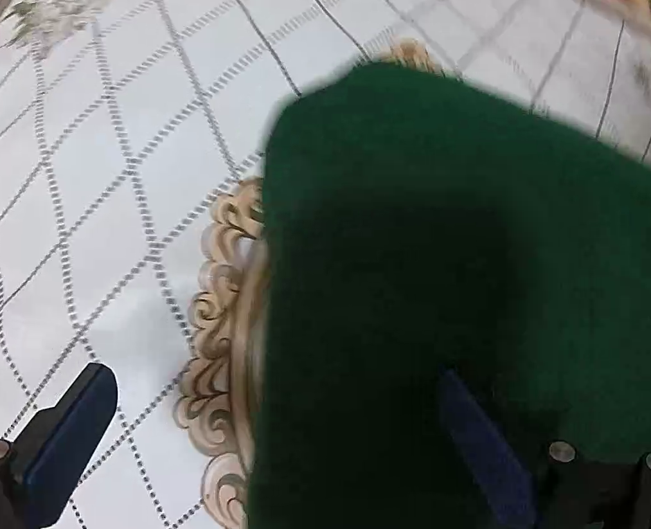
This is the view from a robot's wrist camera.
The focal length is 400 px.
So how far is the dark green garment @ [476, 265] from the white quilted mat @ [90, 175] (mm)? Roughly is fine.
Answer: 204
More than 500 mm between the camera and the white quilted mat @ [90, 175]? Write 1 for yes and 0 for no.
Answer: 0
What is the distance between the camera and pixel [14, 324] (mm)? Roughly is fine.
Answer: 171
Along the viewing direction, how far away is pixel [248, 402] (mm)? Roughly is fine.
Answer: 183
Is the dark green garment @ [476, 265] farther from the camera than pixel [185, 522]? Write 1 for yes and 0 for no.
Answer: 0
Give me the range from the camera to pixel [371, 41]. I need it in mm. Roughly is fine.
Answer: 233
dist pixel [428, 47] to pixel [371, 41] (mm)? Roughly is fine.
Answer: 40
